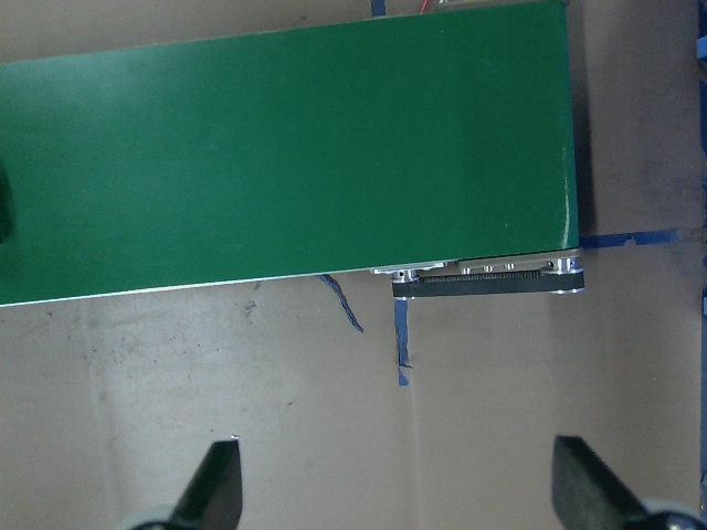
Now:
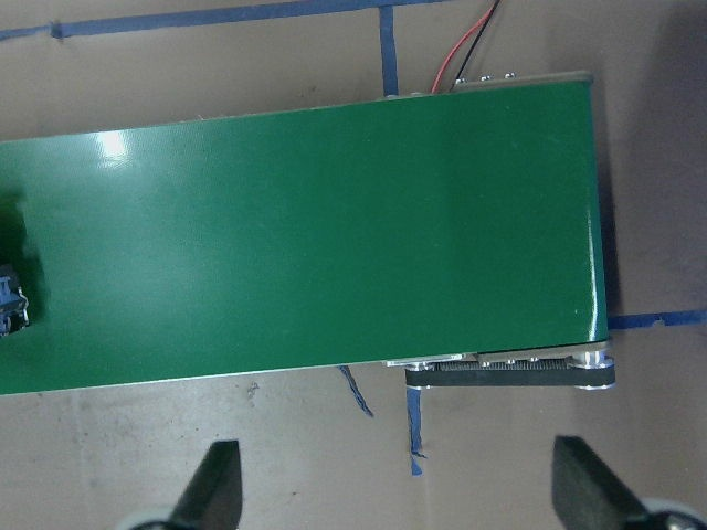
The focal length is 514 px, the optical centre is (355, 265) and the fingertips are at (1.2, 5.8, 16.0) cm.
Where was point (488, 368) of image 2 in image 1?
[469, 277]
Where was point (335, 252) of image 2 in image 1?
[322, 164]
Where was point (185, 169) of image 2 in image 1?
[176, 87]
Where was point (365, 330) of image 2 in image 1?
[352, 240]
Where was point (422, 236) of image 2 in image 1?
[406, 149]
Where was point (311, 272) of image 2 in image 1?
[300, 184]
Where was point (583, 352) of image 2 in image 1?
[556, 259]
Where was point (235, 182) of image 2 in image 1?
[226, 99]
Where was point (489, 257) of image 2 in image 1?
[470, 169]
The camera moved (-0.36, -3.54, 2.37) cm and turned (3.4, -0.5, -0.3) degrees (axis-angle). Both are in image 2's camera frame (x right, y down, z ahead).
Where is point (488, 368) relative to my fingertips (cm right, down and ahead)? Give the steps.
Same point in image 1: (469, 277)
Lens distortion: small
Without the rotation = (469, 277) rotated by (-3.4, 0.5, 0.3) degrees = (474, 308)
Parallax in y = 308 - 368 = -60 px
Pixels from centre = 308 - 265 = 43 px
Depth = (focal length · move down - pixels from centre · move ahead) / parallax = (514 · (-3.54) - 43 · 2.37) / (-60) = (-1819.56 - 101.91) / (-60) = -1921.47 / (-60) = 32.0 cm
Right of the camera = (x - centre x) · depth / focal length = (488 - 355) · 32.0 / 514 = 8.3 cm
Down from the camera = (y - centre y) · depth / focal length = (368 - 265) · 32.0 / 514 = 6.4 cm
Offset = (right, down, depth) - fingertips = (8.3, 6.4, 32.0) - (1.2, 5.8, 16.0) = (7.1, 0.6, 16.0) cm
Between the fingers? no
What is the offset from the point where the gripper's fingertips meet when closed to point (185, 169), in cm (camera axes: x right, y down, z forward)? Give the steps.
Same point in image 1: (176, 87)
Lens distortion: small
Without the rotation = (176, 87) rotated by (-3.4, 0.5, 0.3) degrees = (185, 120)
Parallax in y = 120 - 169 = -49 px
Pixels from centre = 120 - 265 = -145 px
Depth = (focal length · move down - pixels from centre · move ahead) / parallax = (514 · (-3.54) - (-145) · 2.37) / (-49) = (-1819.56 - (-343.65)) / (-49) = -1475.91 / (-49) = 30.1 cm
Right of the camera = (x - centre x) · depth / focal length = (185 - 355) · 30.1 / 514 = -10.0 cm
Down from the camera = (y - centre y) · depth / focal length = (169 - 265) · 30.1 / 514 = -5.6 cm
Offset = (right, down, depth) - fingertips = (-10.0, -5.6, 30.1) - (1.2, 5.8, 16.0) = (-11.2, -11.4, 14.1) cm
Between the fingers? no
